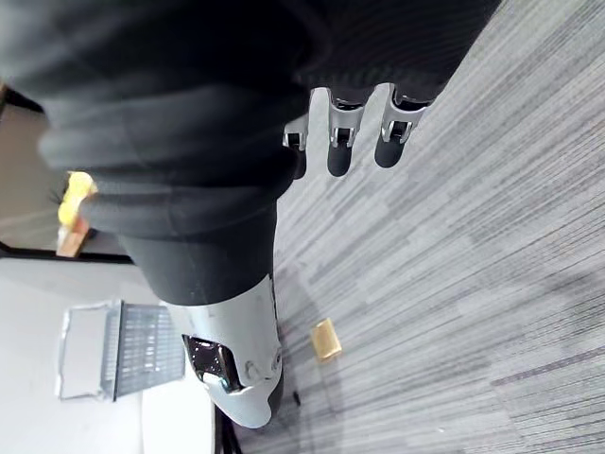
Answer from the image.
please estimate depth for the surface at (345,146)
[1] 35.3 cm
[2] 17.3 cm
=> 2
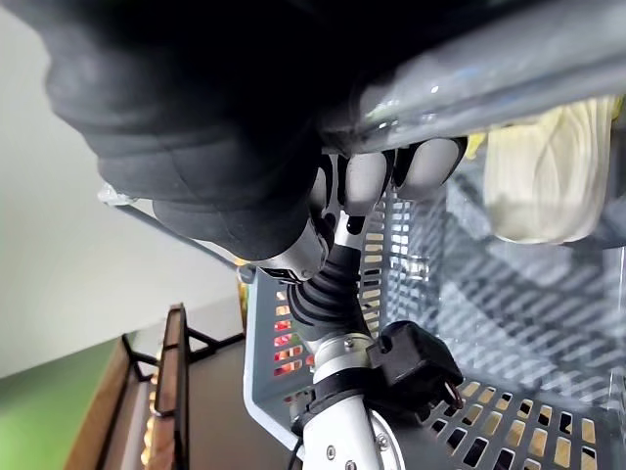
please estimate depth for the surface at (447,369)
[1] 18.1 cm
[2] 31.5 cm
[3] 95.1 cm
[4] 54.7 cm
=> 1
